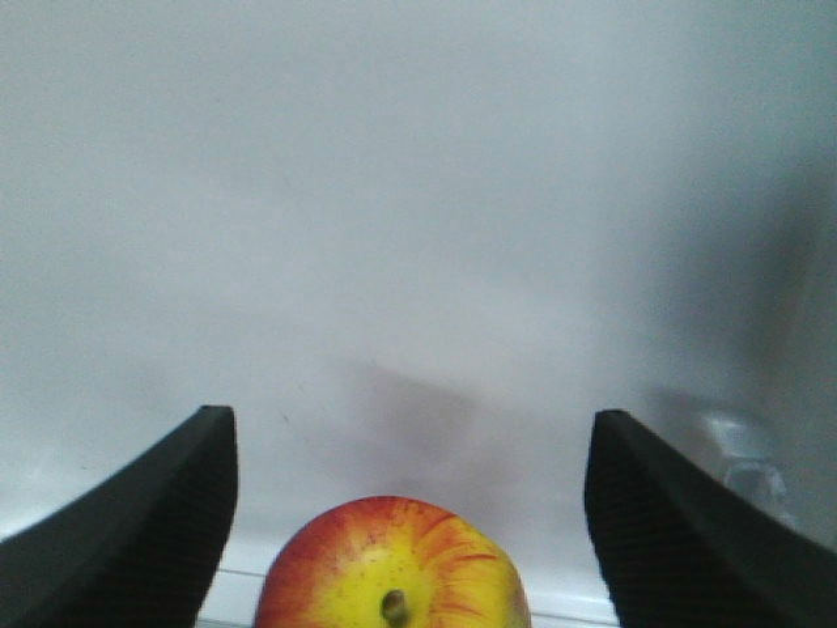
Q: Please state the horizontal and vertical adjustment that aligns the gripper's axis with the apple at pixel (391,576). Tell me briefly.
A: It's 7 mm to the left and 58 mm down.
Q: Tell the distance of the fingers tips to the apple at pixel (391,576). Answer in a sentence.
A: The gap between the jaw tips and the apple at pixel (391,576) is about 66 mm.
